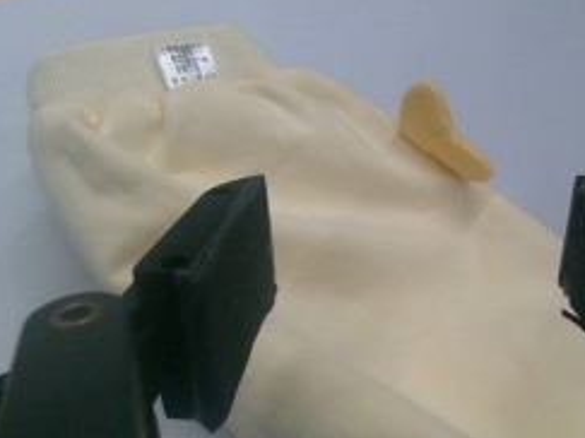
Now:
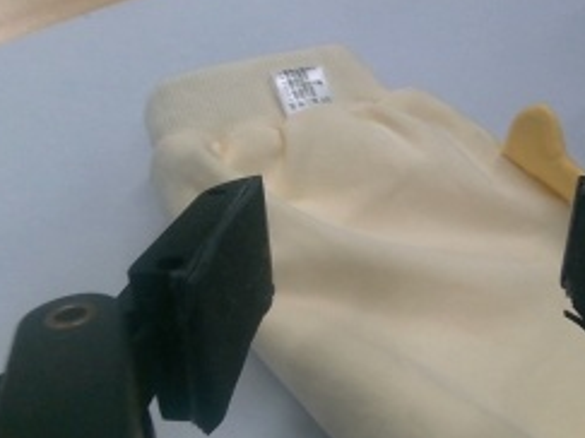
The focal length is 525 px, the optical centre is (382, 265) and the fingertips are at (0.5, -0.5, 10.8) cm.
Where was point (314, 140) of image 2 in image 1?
[196, 114]
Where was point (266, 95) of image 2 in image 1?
[148, 69]
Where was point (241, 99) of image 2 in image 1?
[122, 73]
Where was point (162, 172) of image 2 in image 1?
[36, 143]
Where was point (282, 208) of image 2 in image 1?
[165, 180]
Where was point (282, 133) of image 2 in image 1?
[163, 107]
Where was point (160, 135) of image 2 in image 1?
[36, 108]
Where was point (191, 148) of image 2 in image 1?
[62, 118]
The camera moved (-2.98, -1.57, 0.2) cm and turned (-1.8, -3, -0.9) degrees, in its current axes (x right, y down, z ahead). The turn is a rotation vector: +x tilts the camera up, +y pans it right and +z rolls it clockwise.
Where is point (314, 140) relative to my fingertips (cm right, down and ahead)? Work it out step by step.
Same point in image 1: (196, 114)
Lens distortion: small
With the camera's turn undone = (196, 114) rotated by (1.8, 3, 0.9) degrees = (227, 96)
Disparity in x = 227 - 314 = -87 px
Pixels from centre = 227 - 382 = -155 px
Depth = (focal length × move right - pixels from centre × move ahead) / disparity = (525 × (-2.98) - (-155) × 0.2) / (-87) = (-1564.5 - (-31)) / (-87) = -1533.5 / (-87) = 17.6 cm
Right of the camera = (x - centre x) × depth / focal length = (314 - 382) × 17.6 / 525 = -2.3 cm
Down from the camera = (y - centre y) × depth / focal length = (140 - 265) × 17.6 / 525 = -4.2 cm
Offset = (right, down, depth) - fingertips = (-2.3, -4.2, 17.6) - (0.5, -0.5, 10.8) = (-2.8, -3.7, 6.8) cm
Between the fingers? no
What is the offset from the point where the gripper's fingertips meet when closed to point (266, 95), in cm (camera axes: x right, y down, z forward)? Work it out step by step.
Same point in image 1: (148, 69)
Lens distortion: small
With the camera's turn undone = (148, 69) rotated by (1.8, 3, 0.9) degrees = (181, 51)
Disparity in x = 181 - 266 = -85 px
Pixels from centre = 181 - 382 = -201 px
Depth = (focal length × move right - pixels from centre × move ahead) / disparity = (525 × (-2.98) - (-201) × 0.2) / (-85) = (-1564.5 - (-40.2)) / (-85) = -1524.3 / (-85) = 17.9 cm
Right of the camera = (x - centre x) × depth / focal length = (266 - 382) × 17.9 / 525 = -4.0 cm
Down from the camera = (y - centre y) × depth / focal length = (95 - 265) × 17.9 / 525 = -5.8 cm
Offset = (right, down, depth) - fingertips = (-4.0, -5.8, 17.9) - (0.5, -0.5, 10.8) = (-4.5, -5.3, 7.1) cm
Between the fingers? no
